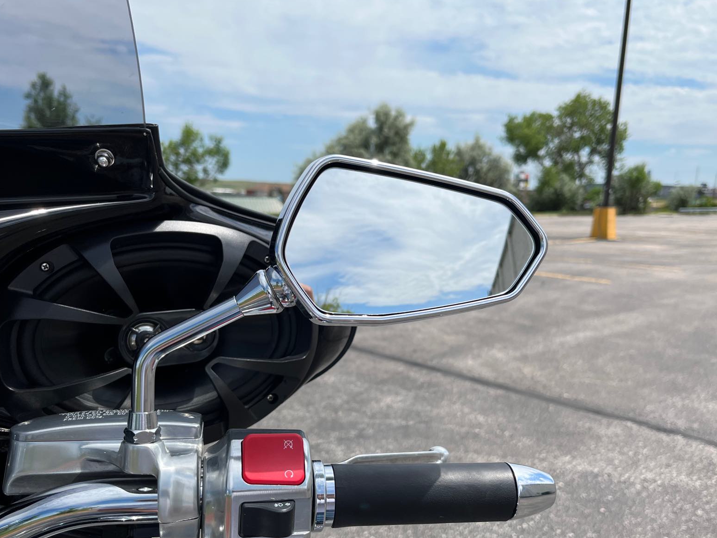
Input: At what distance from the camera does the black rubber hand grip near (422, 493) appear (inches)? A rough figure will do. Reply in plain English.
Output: Looking through the camera, the black rubber hand grip near (422, 493) is about 25in away.
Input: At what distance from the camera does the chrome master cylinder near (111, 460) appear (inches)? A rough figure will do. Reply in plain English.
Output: Looking through the camera, the chrome master cylinder near (111, 460) is about 26in away.
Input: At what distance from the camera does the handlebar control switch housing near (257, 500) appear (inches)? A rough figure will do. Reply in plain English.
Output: Looking through the camera, the handlebar control switch housing near (257, 500) is about 23in away.
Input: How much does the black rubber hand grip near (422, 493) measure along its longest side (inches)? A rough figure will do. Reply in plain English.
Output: Measured along its longest side, the black rubber hand grip near (422, 493) is about 5in.
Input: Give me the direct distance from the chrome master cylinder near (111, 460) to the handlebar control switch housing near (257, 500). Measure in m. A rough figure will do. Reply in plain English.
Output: The vector from the chrome master cylinder near (111, 460) to the handlebar control switch housing near (257, 500) has a length of 0.13m.
